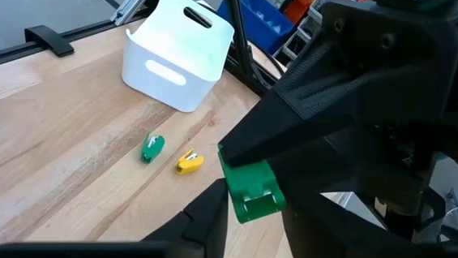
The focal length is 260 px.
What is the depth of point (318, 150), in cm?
12.2
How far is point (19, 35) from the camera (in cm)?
38.6
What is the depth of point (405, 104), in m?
0.083
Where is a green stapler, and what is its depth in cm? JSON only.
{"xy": [250, 191], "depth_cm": 9.1}
